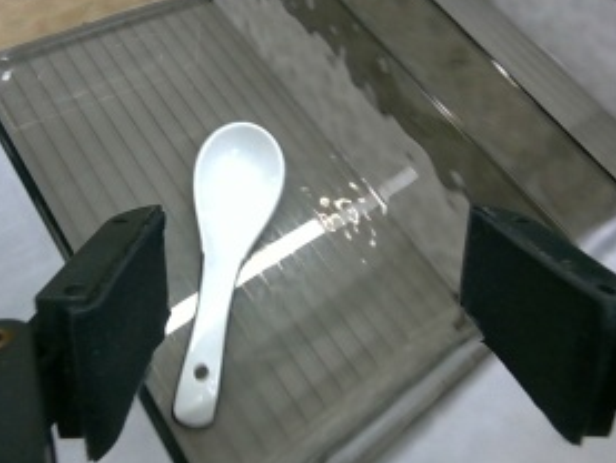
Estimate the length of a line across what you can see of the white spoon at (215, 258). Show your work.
Physical span ≈ 12.9 cm
Endpoints: (174, 405), (254, 125)
Apparent span = √((254 − 174)² + (405 − 125)²) = 291 px
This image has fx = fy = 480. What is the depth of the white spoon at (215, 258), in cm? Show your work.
Depth = focal length × physical span / apparent span = 480 × 12.9 / 291 = 21.3 cm
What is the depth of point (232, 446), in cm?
19.1
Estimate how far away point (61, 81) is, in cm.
25.8
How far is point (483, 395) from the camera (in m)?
0.22
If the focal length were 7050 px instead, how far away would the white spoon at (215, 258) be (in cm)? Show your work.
Depth = focal length × physical span / apparent span = 7050 × 12.9 / 291 = 312.5 cm
